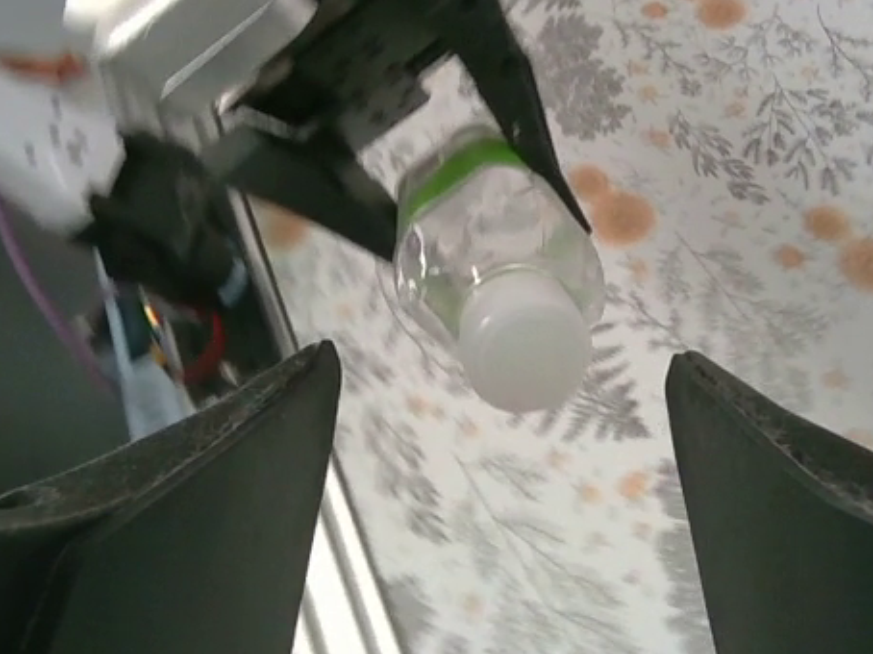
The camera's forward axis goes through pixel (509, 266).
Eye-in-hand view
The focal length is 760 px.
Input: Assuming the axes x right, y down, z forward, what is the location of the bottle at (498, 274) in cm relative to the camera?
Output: (-0.3, 0.2, 20.5)
